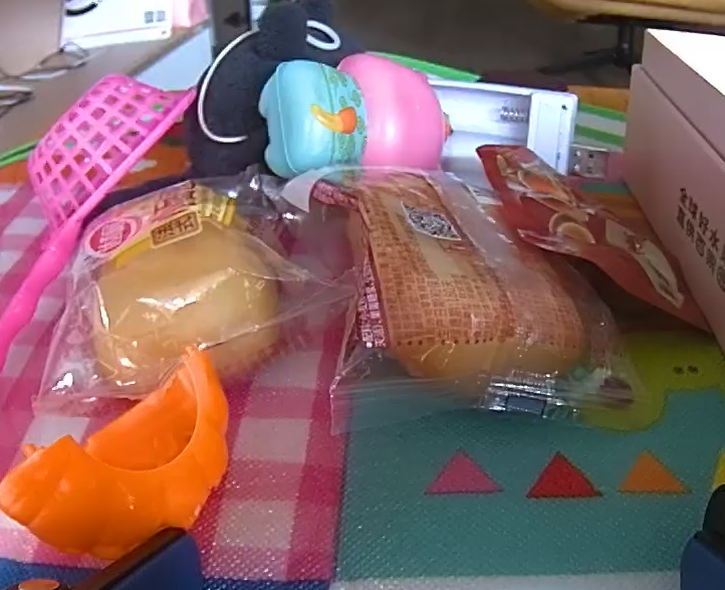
If I'm looking through this camera, how far away is the point at (390, 4)? Answer in a sentence.
From the look of it, the point at (390, 4) is 311.6 cm from the camera.
Estimate depth: the point at (220, 212). Answer in a sentence.
From the viewpoint of this photo, the point at (220, 212) is 20.4 cm away.
How far is the point at (515, 15) located from the point at (390, 4)? Answer in a sentence.
The distance separating the point at (515, 15) and the point at (390, 4) is roughly 58.0 cm.
how far away is the point at (335, 544) from the point at (312, 192)
Answer in a sentence.
Measured point to point, the point at (312, 192) and the point at (335, 544) are 9.5 cm apart.
please estimate depth for the point at (565, 559)
Answer in a sentence.
The camera sees the point at (565, 559) at a depth of 14.7 cm.
From the camera's point of view, which is nearer: the point at (515, 15) or the point at (308, 432)? Answer in a sentence.
Between the point at (308, 432) and the point at (515, 15), the nearer to the camera turns out to be the point at (308, 432).
Measure how far the point at (565, 559) and the point at (308, 432) are from each other. Answer in a sentence.
Measured in 3D, the distance from the point at (565, 559) to the point at (308, 432) is 7.1 cm.
The point at (335, 544): more than 9 cm from the lens or not?
Yes.
